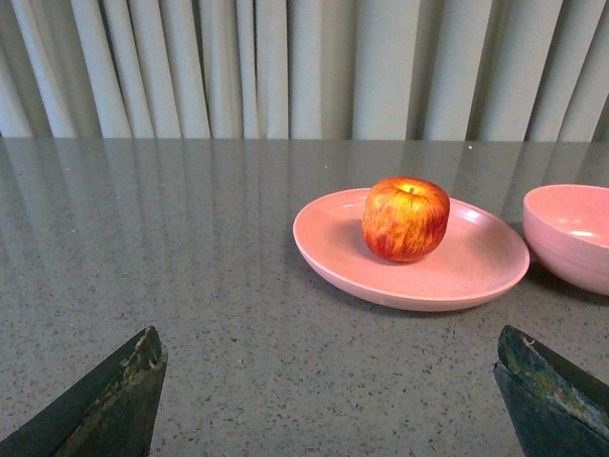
- Comparing the apple with the bowl at (565, 215), which one lies farther from the fingertips of the gripper?
= bowl
- gripper close to the plate at (480, 259): should it move right or left to line up?
= right
